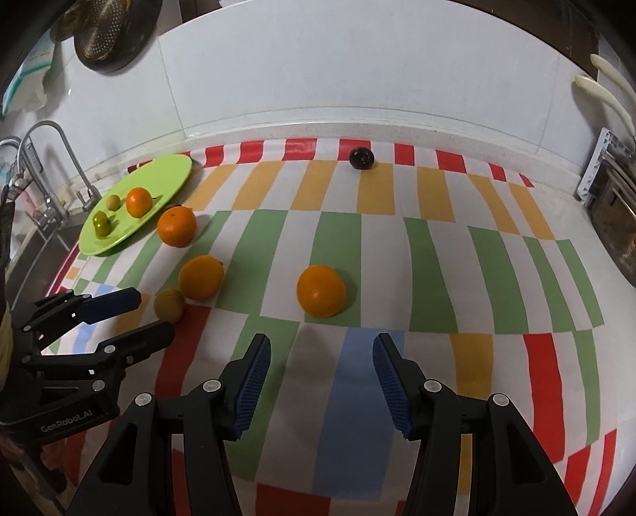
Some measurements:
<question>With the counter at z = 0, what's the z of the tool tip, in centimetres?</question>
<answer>2.2 centimetres</answer>
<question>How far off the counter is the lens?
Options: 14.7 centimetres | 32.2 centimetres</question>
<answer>14.7 centimetres</answer>
